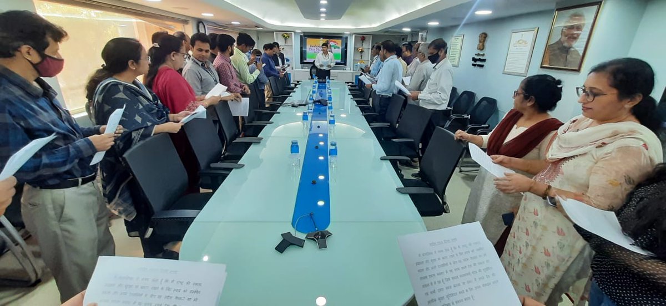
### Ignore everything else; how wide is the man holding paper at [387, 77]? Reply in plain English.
Something like 0.47 metres.

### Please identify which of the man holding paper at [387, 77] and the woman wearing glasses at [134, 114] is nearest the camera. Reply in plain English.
The closer one is the woman wearing glasses.

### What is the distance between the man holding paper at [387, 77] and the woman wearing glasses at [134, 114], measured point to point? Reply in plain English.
About 3.04 metres.

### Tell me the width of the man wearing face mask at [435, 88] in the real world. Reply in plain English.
roughly 0.40 metres

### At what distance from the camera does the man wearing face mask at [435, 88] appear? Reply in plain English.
I'd estimate 3.47 metres.

